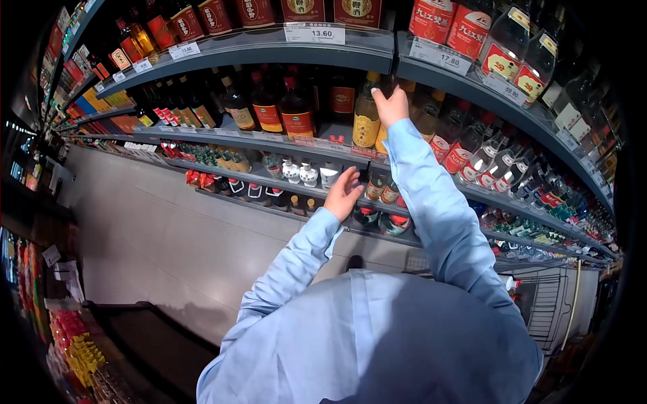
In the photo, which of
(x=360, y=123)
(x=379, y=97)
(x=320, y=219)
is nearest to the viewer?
(x=379, y=97)

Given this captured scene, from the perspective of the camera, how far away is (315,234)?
0.392 meters

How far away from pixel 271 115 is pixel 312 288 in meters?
0.469

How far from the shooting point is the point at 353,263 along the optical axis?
1244mm

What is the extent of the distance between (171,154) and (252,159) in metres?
0.539

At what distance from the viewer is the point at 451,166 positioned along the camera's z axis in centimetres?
48.4

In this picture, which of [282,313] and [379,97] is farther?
[379,97]

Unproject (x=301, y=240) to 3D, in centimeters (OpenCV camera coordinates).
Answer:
(-2.2, 7.9, 39.7)

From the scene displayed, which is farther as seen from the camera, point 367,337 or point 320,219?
point 320,219

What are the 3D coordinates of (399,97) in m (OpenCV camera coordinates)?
(0.155, -0.182, 0.313)

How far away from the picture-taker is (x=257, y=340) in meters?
0.196

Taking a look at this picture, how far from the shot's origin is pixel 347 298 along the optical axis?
25.6cm

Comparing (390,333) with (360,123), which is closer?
(390,333)

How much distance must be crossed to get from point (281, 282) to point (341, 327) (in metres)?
0.175

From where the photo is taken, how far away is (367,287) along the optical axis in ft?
0.891

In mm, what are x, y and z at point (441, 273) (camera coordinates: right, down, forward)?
(214, 122, 280)

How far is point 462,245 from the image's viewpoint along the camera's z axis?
0.862ft

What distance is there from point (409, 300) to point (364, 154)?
0.423 metres

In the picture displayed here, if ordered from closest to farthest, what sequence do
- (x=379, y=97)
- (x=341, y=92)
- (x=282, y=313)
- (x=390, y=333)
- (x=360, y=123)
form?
(x=390, y=333), (x=282, y=313), (x=379, y=97), (x=360, y=123), (x=341, y=92)

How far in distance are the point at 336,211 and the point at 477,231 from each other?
26.7cm

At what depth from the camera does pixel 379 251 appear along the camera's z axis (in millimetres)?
1289

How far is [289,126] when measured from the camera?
20.87 inches

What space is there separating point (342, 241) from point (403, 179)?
38.36 inches
